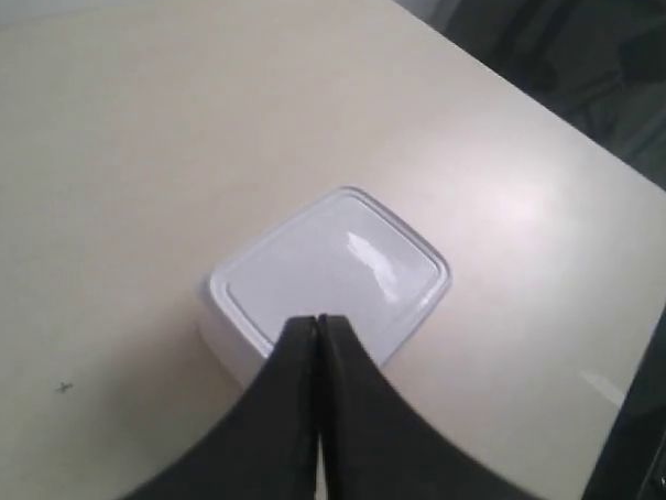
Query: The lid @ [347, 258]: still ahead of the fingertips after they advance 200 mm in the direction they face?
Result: Yes
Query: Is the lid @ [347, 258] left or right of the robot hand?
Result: Pretty sure it's right.
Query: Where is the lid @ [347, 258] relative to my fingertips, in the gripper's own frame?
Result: It's 26 mm right, 111 mm down and 282 mm forward.
